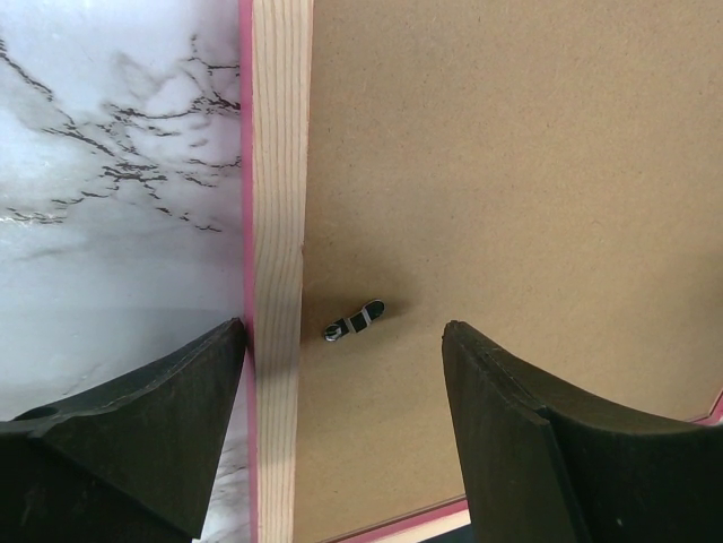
How far should I advance the hand so its fingertips are level with the brown board seen at (515, 155) in meters? Leave out the unit.
0.057
Is it a move to the right to line the TCP up with the brown board seen at (515, 155)? (yes/no)
yes
